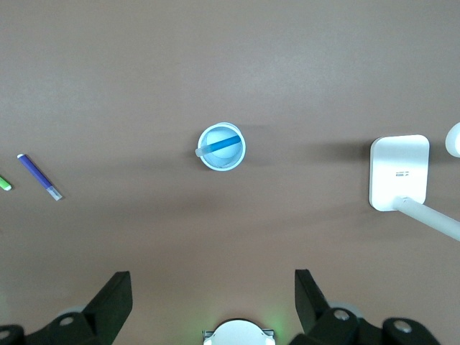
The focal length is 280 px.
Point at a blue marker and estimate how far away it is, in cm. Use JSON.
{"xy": [27, 163], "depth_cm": 63.6}
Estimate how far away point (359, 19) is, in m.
0.556
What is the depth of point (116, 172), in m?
0.645
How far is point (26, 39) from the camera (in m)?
0.584
